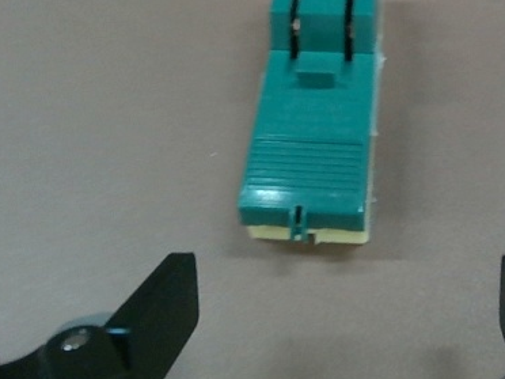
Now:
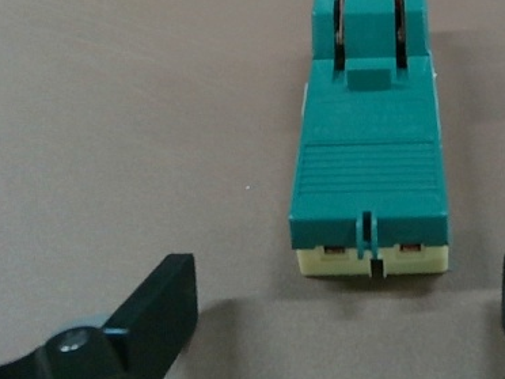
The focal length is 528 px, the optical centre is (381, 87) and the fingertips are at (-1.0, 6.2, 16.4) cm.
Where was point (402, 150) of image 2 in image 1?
[335, 150]
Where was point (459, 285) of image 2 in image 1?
[375, 255]
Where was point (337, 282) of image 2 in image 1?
[279, 245]
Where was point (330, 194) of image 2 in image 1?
[272, 187]
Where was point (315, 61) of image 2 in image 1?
[273, 51]
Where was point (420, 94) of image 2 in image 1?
[359, 94]
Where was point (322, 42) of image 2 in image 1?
[279, 35]
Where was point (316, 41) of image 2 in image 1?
[274, 34]
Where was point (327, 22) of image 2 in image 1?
[284, 18]
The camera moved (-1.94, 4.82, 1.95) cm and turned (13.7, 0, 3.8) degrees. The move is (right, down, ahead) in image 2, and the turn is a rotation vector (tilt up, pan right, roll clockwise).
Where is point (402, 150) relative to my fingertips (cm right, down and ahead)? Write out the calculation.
In image 1: (335, 150)
Lens distortion: small
With the camera's turn undone = (335, 150) rotated by (-13.7, 0, -3.8) degrees = (341, 288)
Disparity in y = 288 - 150 = 138 px
Pixels from centre = 288 - 87 = 201 px
Depth = (focal length · move down - pixels from centre · move ahead) / disparity = (528 · 4.82 - 201 · 1.95) / 138 = (2544.96 - 391.95) / 138 = 2153.01 / 138 = 15.6 cm
Right of the camera = (x - centre x) · depth / focal length = (402 - 381) · 15.6 / 528 = 0.6 cm
Down from the camera = (y - centre y) · depth / focal length = (150 - 87) · 15.6 / 528 = 1.9 cm
Offset = (right, down, depth) - fingertips = (0.6, 1.9, 15.6) - (-1.0, 6.2, 16.4) = (1.6, -4.3, -0.8) cm
Would the fingertips close on that exact spot? no
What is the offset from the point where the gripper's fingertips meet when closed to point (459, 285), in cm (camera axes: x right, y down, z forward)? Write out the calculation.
In image 1: (375, 255)
Lens distortion: small
With the camera's turn undone = (375, 255) rotated by (-13.7, 0, -3.8) degrees = (391, 409)
Disparity in y = 409 - 285 = 124 px
Pixels from centre = 409 - 87 = 322 px
Depth = (focal length · move down - pixels from centre · move ahead) / disparity = (528 · 4.82 - 322 · 1.95) / 124 = (2544.96 - 627.9) / 124 = 1917.06 / 124 = 15.5 cm
Right of the camera = (x - centre x) · depth / focal length = (459 - 381) · 15.5 / 528 = 2.3 cm
Down from the camera = (y - centre y) · depth / focal length = (285 - 87) · 15.5 / 528 = 5.8 cm
Offset = (right, down, depth) - fingertips = (2.3, 5.8, 15.5) - (-1.0, 6.2, 16.4) = (3.3, -0.4, -0.9) cm
Would the fingertips close on that exact spot? maybe
